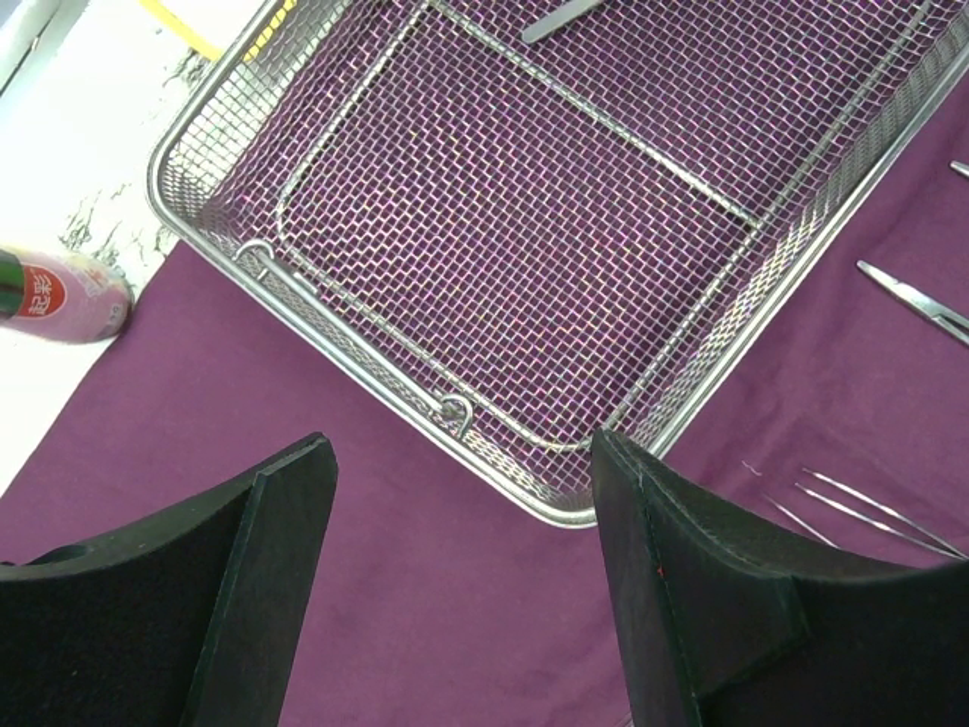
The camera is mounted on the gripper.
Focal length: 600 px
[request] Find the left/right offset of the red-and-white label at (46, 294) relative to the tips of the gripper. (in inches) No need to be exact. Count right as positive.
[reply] -8
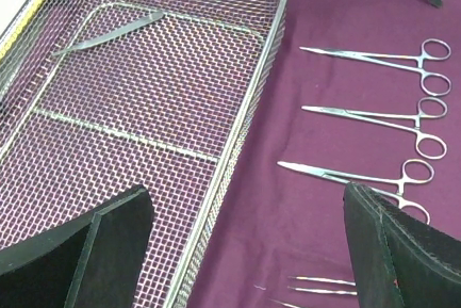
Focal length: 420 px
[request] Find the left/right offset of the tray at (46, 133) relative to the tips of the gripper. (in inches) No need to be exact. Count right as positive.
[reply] -8
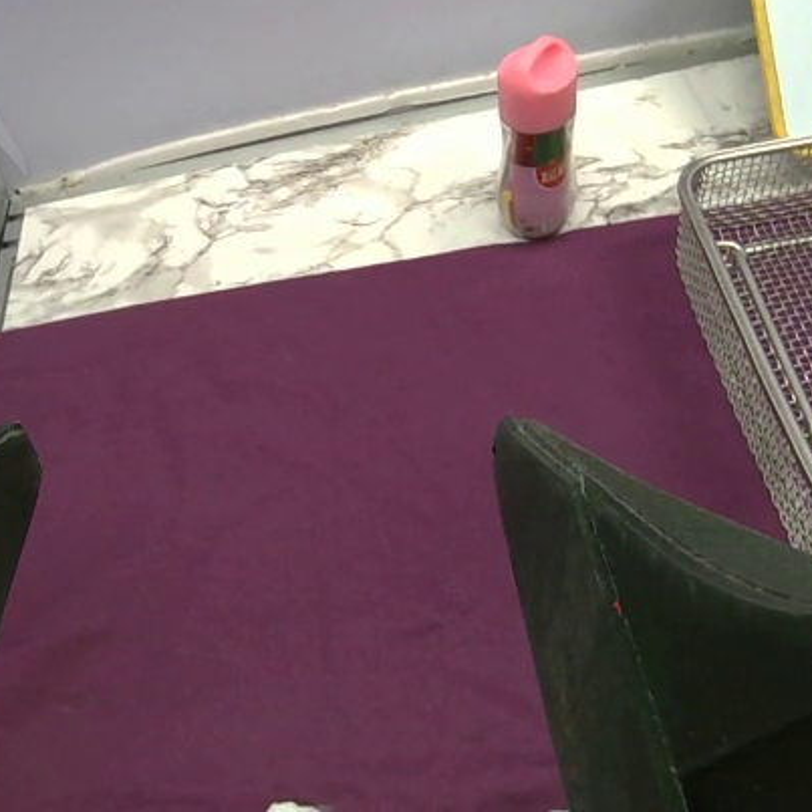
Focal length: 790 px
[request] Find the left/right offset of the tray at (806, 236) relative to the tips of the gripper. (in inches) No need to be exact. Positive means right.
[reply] 12
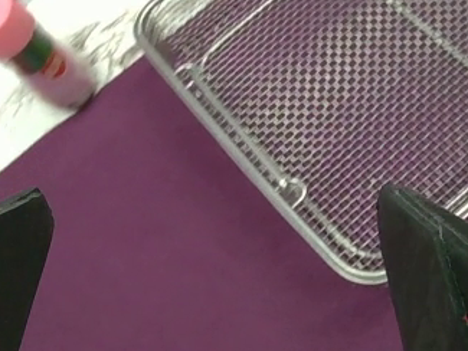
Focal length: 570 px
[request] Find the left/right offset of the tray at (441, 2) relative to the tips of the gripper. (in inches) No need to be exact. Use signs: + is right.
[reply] 6
